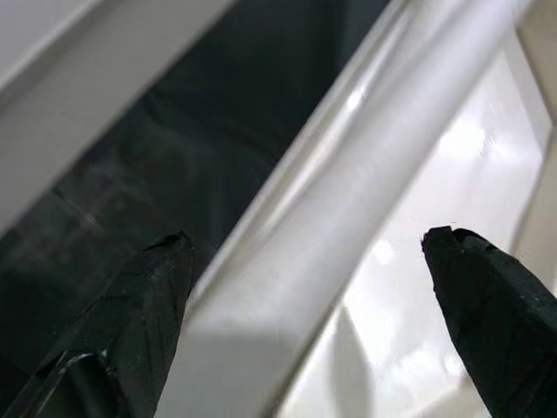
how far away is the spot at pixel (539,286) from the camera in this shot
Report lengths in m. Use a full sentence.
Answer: From the lens, the spot at pixel (539,286) is about 0.070m away.
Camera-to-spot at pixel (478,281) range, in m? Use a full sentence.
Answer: The spot at pixel (478,281) sits 0.076m from the camera.
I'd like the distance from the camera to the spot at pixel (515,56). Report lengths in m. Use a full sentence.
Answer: The spot at pixel (515,56) appears at a camera distance of 0.247m.
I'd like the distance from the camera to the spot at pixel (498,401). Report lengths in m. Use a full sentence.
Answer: The spot at pixel (498,401) lies at roughly 0.071m from the camera.
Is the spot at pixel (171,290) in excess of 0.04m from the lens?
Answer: Yep
